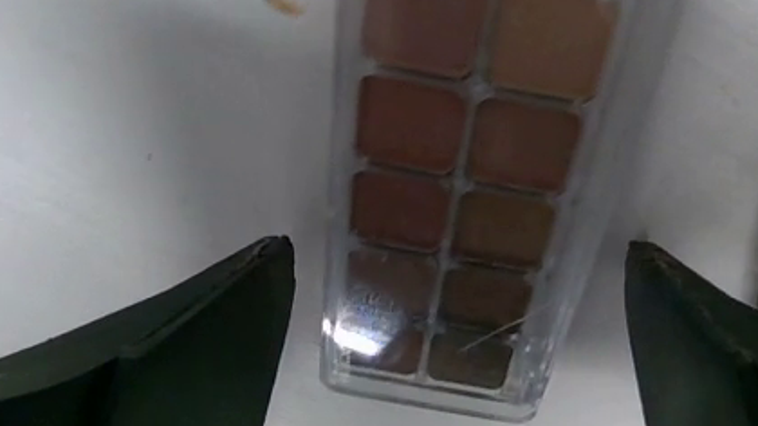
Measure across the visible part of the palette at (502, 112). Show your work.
True size ≈ 5.6 cm
Endpoints: (338, 80), (633, 139)
Size in the image = √((633 - 338)² + (139 - 80)²) = 301 px
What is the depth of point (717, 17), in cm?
11.6
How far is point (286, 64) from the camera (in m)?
0.129
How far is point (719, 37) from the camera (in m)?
0.119
